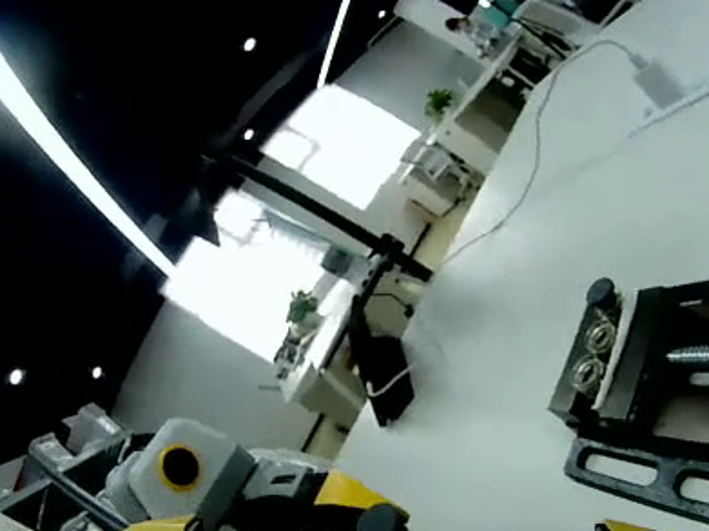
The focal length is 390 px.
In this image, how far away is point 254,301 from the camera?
166.77 inches

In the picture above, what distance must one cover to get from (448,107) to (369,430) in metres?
3.935

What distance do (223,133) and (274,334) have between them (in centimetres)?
232.8

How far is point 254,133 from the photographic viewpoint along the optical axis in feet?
14.711

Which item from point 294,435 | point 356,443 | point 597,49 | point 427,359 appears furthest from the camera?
point 294,435

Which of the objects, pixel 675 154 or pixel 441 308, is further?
pixel 441 308

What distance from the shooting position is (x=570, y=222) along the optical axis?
1.256ft

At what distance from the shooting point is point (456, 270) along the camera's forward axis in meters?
0.653

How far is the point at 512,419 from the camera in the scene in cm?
27.6

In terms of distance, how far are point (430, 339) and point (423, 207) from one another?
4.371 meters

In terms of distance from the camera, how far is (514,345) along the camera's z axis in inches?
13.65

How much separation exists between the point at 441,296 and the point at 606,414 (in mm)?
505

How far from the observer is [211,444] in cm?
20.2

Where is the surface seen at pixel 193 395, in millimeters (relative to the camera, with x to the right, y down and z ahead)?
(-1879, 1405, 3945)

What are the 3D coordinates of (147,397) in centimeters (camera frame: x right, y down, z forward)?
(-248.8, 142.7, 388.8)

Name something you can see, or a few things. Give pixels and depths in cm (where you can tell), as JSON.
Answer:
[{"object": "black vise", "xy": [702, 377]}, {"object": "held stopper", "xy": [379, 524], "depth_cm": 11.3}]

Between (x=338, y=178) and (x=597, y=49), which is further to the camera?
(x=338, y=178)

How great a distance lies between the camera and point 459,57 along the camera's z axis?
5.076 meters
